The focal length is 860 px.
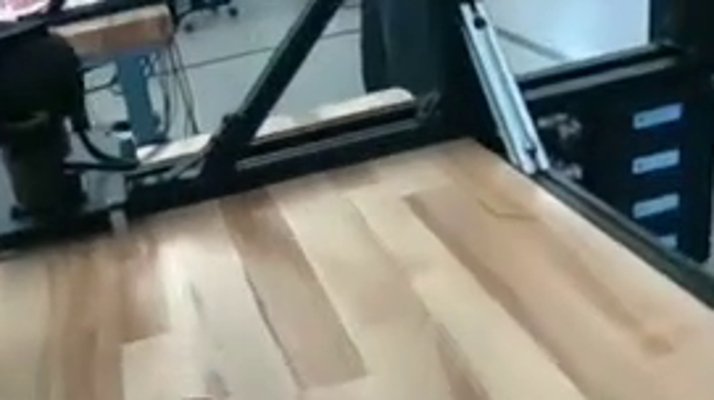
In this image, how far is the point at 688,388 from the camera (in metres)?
0.413

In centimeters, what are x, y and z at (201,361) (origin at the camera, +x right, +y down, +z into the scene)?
(-9.3, 9.6, 49.5)

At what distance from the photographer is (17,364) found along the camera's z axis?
20.50 inches

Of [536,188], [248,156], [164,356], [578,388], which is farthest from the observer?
[248,156]

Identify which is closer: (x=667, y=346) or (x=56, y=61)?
(x=667, y=346)

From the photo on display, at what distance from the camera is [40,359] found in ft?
1.707

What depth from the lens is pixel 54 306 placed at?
1.931ft

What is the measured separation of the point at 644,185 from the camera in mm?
809

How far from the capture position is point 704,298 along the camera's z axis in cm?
48.4

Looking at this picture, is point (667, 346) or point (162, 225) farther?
point (162, 225)

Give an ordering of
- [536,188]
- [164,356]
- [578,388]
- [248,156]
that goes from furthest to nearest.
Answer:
[248,156] → [536,188] → [164,356] → [578,388]

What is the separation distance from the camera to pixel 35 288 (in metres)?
0.621

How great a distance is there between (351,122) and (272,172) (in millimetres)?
98

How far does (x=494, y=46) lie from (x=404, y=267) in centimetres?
23.9

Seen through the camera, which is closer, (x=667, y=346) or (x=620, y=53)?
(x=667, y=346)

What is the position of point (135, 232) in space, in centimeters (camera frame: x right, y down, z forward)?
(-18.3, 2.7, 69.1)

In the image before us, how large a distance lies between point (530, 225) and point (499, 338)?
5.62 inches

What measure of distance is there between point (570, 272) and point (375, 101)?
1.254ft

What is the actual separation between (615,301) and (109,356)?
30.3cm

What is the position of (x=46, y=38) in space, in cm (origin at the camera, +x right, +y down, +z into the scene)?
(-24.2, -12.5, 66.0)

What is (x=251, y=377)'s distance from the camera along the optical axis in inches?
18.50

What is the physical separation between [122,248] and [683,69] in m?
0.515

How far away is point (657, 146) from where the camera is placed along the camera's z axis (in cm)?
80.5
